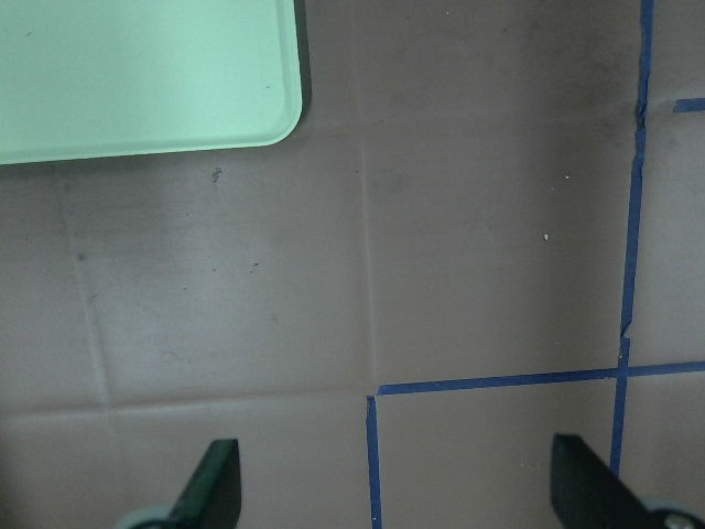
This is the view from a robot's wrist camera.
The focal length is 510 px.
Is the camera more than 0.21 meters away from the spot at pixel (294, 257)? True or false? true
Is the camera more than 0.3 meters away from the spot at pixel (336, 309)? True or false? true
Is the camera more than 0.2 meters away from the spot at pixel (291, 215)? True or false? true
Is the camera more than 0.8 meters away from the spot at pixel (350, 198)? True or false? false
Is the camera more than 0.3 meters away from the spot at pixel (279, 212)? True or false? true
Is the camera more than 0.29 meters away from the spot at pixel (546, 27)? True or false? true
